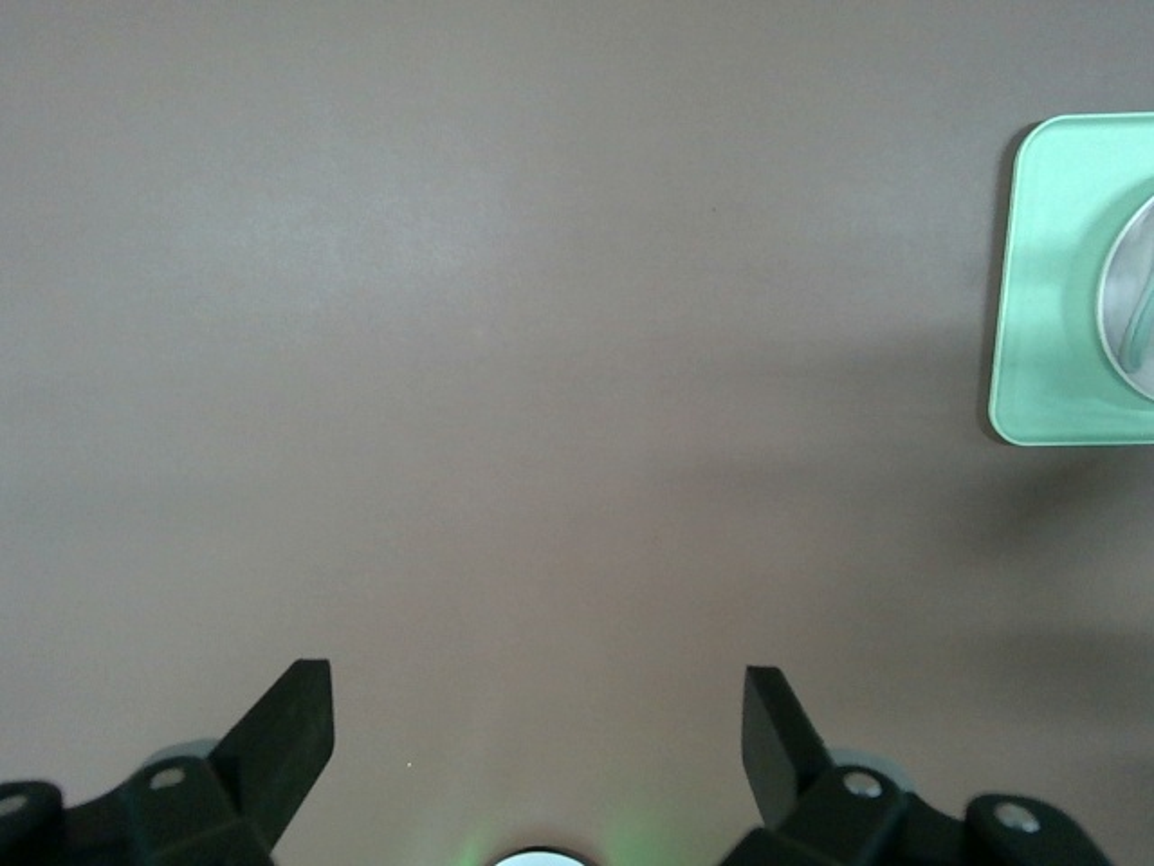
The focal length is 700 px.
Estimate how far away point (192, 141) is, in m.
0.57
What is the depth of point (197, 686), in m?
0.68
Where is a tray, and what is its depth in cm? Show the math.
Position in the image: (1035, 271)
Endpoints: (1071, 116), (1071, 444)
Span in pixels = 444 - 116 = 328 px
True span: about 26.9 cm
Distance = focal length * true span / span in pixels = 700 * 26.9 / 328 = 57.4 cm
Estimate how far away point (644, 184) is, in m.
0.57
